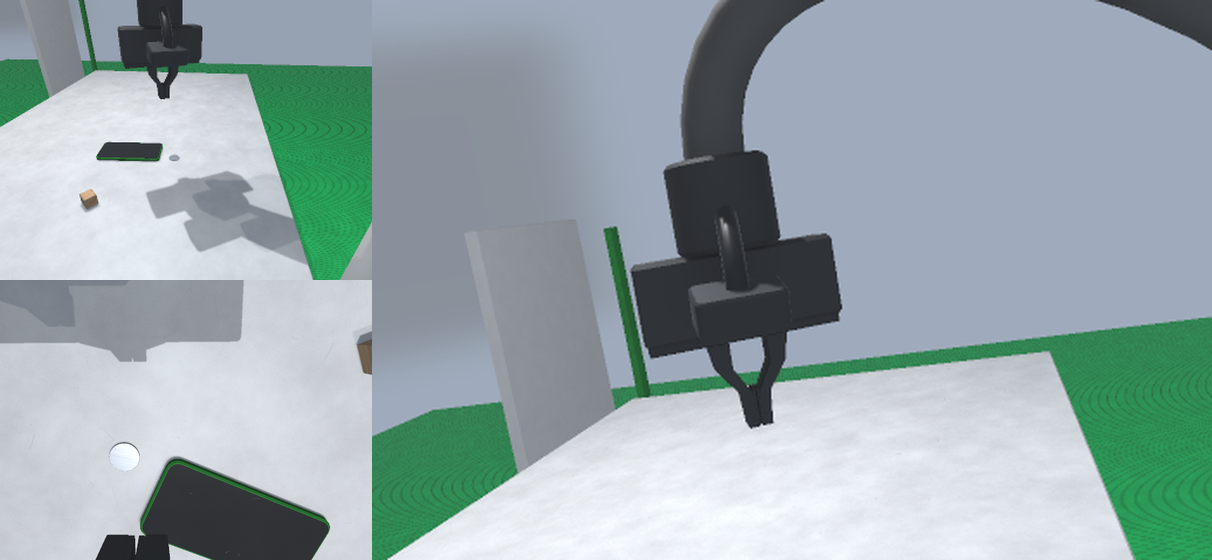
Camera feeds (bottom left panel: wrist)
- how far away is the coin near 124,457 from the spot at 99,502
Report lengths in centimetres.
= 4.7
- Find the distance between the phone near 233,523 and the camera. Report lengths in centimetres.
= 27.0
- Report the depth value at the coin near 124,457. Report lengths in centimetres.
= 25.6
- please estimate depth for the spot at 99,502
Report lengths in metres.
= 0.267
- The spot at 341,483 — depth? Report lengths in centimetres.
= 27.4
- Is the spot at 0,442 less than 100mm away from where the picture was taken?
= No
